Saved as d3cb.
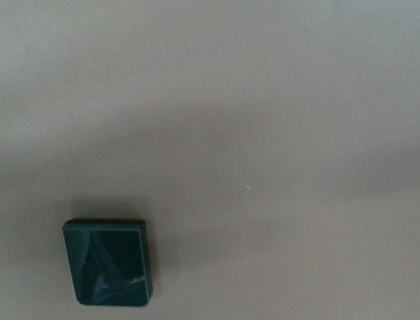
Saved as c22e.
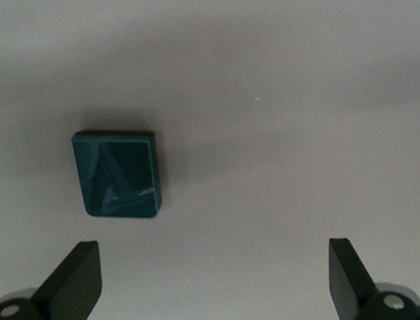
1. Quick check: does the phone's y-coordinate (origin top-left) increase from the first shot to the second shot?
No
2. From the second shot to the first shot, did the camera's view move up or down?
Up
